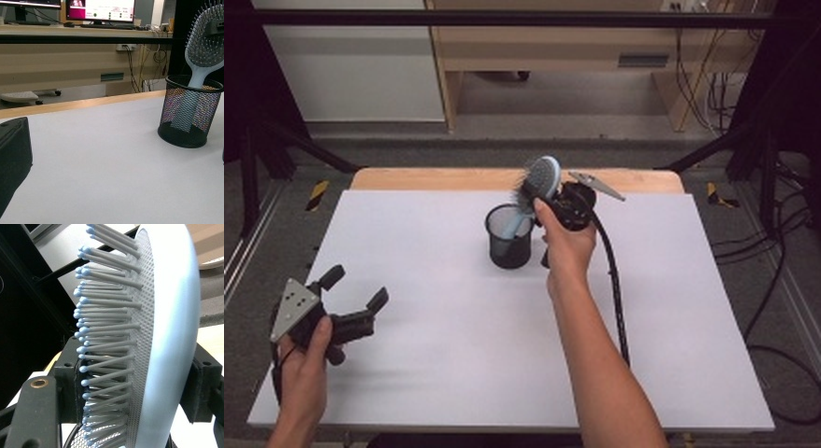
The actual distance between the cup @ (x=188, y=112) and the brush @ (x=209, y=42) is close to 4.8in.
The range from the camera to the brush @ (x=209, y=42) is 13.0in.
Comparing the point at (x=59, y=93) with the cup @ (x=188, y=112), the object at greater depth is the point at (x=59, y=93).
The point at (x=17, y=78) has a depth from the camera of 52.0in.
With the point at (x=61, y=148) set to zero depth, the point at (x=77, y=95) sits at 76.6in.
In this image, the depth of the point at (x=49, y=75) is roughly 55.8in.
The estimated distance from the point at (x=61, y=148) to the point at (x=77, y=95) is 78.1in.
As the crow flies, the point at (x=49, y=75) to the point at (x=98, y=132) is 46.4in.
